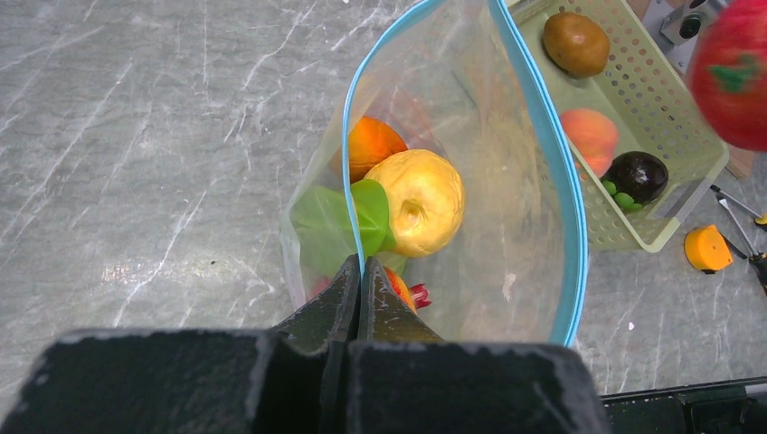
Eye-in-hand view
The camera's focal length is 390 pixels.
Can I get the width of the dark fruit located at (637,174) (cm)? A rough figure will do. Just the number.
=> 6
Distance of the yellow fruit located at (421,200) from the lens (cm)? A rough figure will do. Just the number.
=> 23
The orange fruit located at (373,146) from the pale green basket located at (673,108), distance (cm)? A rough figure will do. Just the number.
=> 43
